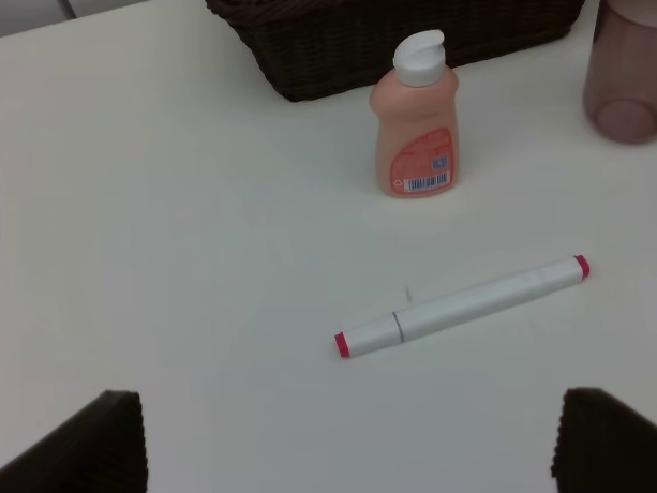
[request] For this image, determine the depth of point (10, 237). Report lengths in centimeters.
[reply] 46.0
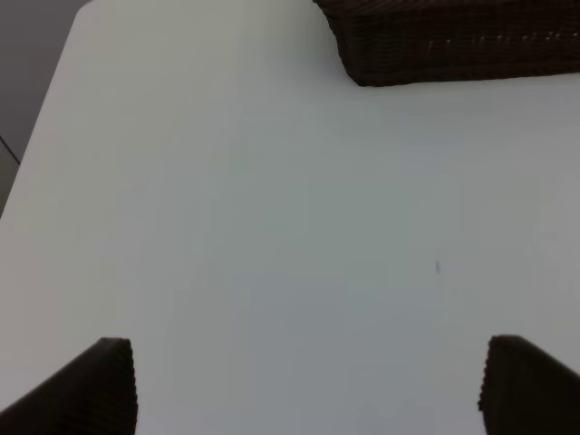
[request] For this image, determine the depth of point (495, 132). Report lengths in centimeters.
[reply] 45.7
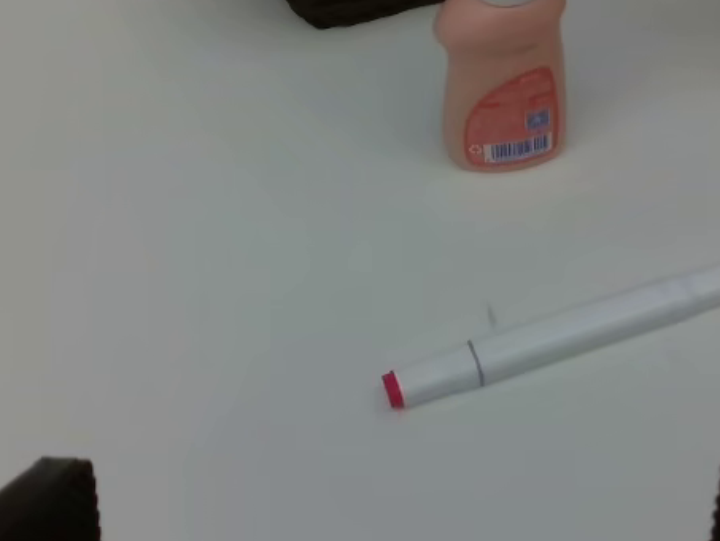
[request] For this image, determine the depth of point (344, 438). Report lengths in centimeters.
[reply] 38.0
